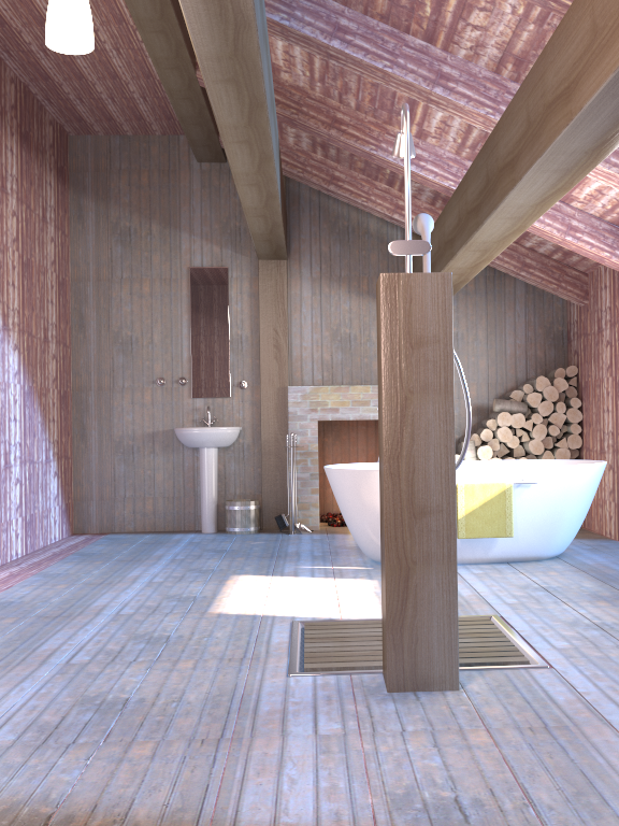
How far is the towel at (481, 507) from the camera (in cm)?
612.3
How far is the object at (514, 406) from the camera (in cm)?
852.9
